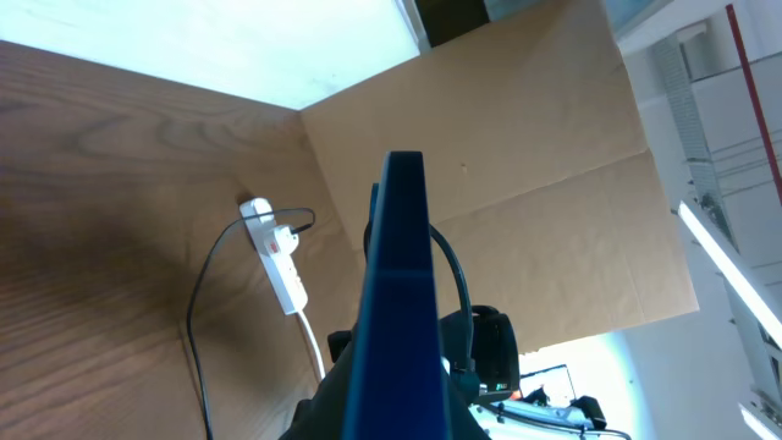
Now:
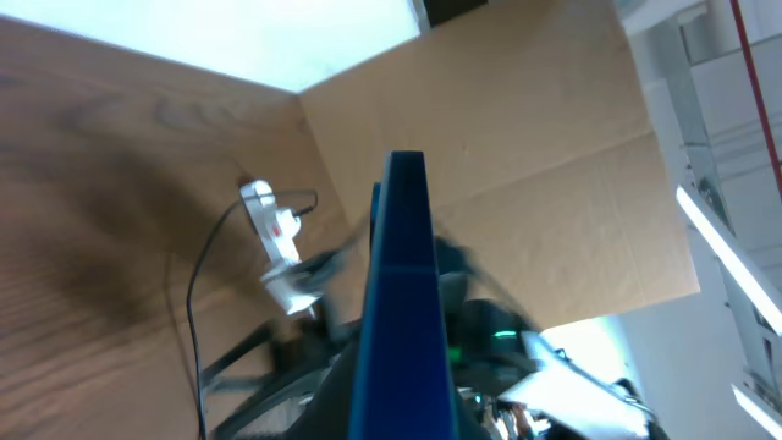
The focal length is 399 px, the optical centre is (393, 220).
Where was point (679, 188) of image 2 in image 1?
[682, 204]
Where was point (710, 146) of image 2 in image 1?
[712, 162]
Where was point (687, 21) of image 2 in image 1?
[687, 39]
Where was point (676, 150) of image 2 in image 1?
[678, 166]
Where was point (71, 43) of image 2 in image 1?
[79, 67]
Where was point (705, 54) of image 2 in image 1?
[706, 71]
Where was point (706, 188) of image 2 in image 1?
[709, 204]
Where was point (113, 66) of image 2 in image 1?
[118, 88]
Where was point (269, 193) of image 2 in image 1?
[268, 211]
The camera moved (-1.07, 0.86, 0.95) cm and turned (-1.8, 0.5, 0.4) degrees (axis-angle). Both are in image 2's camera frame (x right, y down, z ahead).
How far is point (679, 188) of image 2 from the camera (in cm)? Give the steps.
Same point in image 1: (682, 204)
Lens distortion: small
Without the rotation = (682, 204) rotated by (1.8, -0.5, -0.4) degrees = (677, 190)
Shift in x = 677 - 679 = -2 px, too small to triangulate
Estimated depth ≈ 329.6 cm
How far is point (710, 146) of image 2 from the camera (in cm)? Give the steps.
Same point in image 1: (712, 162)
Lens distortion: small
Without the rotation = (712, 162) rotated by (1.8, -0.5, -0.4) degrees = (707, 147)
Shift in x = 707 - 710 = -3 px, too small to triangulate
Estimated depth ≈ 280.6 cm
